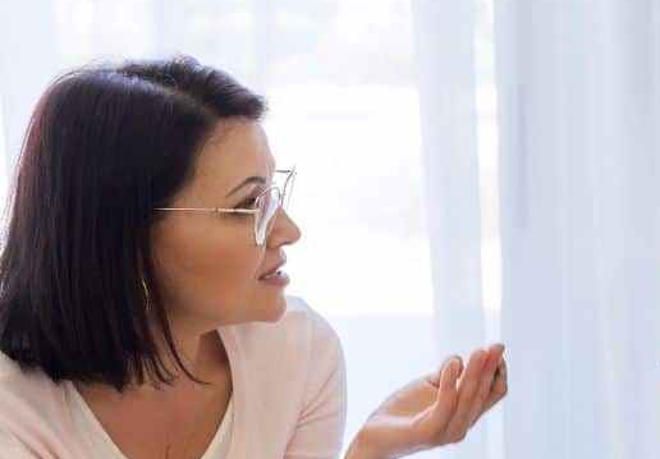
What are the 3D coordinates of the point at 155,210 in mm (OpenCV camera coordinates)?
(-162, -17, 1319)

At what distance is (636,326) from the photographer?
206 cm

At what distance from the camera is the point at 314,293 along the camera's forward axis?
2.14 meters

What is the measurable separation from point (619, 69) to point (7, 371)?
3.53ft

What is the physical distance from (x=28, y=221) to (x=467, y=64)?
0.88 metres

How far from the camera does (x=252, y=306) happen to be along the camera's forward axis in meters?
1.36

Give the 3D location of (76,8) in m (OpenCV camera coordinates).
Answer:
(-0.37, -0.32, 2.10)

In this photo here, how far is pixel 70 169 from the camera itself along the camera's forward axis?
4.28ft

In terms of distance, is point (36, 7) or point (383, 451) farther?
point (36, 7)

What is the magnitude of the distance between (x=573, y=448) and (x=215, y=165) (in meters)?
0.97

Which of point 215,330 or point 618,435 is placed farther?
point 618,435

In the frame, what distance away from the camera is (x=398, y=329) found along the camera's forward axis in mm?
2133

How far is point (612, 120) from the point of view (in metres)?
2.04

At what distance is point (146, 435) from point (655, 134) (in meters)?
1.00

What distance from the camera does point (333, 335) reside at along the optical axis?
1.53 metres

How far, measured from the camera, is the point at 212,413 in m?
1.44

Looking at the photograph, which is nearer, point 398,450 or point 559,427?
point 398,450

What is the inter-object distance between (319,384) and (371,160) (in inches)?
26.4

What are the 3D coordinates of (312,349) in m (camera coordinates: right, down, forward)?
(-0.02, 0.13, 1.50)

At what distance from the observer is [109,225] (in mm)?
1308

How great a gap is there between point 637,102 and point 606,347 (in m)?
0.37
